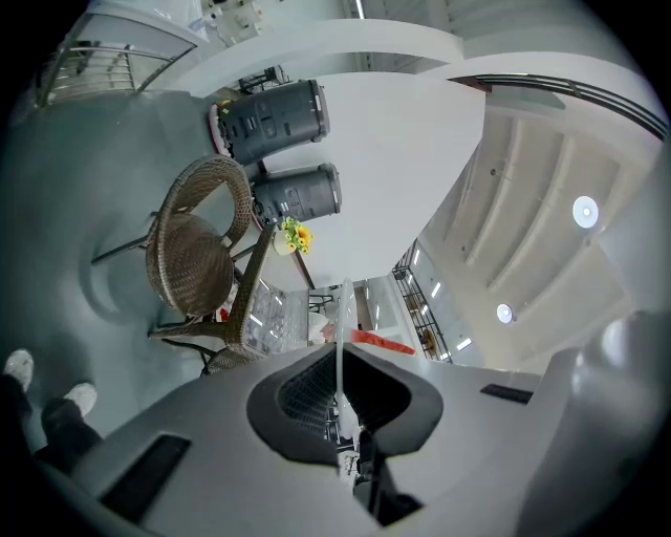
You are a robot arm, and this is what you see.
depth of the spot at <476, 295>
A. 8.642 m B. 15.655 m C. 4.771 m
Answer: C
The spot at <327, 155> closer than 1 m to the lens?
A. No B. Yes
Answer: A
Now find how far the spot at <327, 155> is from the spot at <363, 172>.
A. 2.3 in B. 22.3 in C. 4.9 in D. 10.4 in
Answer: B
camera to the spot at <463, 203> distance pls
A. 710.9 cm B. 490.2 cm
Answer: B
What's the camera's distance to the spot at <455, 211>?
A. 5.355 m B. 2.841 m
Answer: A
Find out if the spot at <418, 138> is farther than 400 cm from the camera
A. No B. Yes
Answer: A
